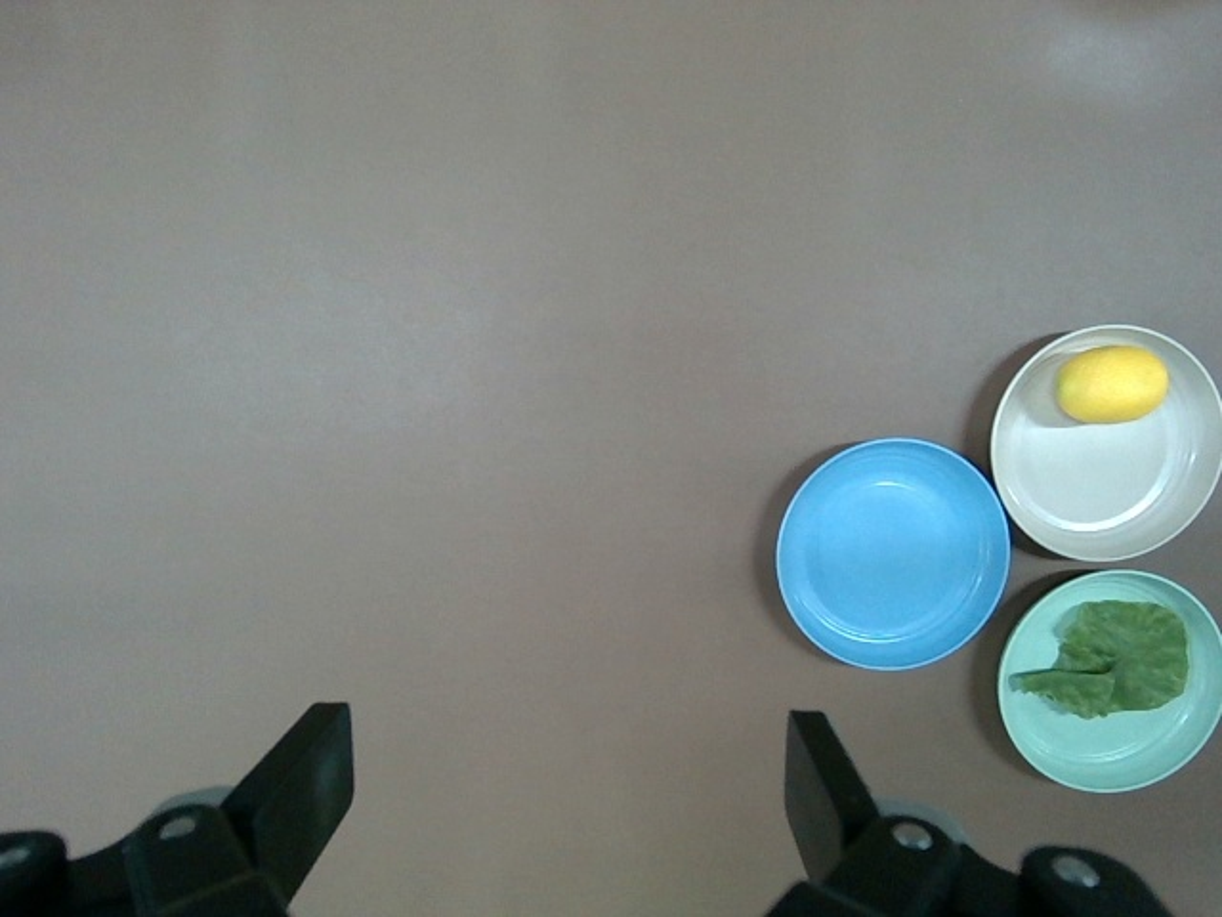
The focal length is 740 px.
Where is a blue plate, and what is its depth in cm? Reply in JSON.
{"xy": [892, 554], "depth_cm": 63.2}
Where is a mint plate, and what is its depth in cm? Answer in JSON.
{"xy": [1089, 765], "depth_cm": 62.6}
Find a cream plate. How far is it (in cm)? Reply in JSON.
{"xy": [1100, 490], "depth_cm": 62.5}
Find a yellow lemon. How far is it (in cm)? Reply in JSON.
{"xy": [1110, 383], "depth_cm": 56.5}
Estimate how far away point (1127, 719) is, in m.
0.627
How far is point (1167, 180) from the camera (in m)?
0.613
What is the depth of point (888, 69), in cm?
60.6
